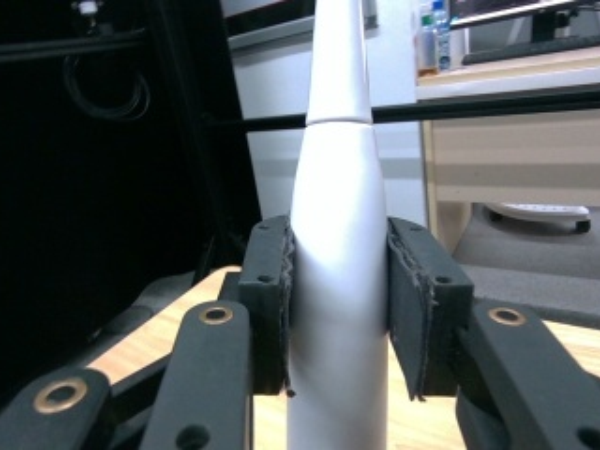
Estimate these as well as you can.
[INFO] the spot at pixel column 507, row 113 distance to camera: 88 centimeters
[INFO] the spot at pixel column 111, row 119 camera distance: 128 centimeters
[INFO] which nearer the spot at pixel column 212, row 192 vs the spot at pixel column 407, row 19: the spot at pixel column 407, row 19
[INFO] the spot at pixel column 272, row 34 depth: 136 centimeters
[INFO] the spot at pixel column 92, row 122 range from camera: 124 centimeters
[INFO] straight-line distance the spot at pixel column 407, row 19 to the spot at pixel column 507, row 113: 44 centimeters
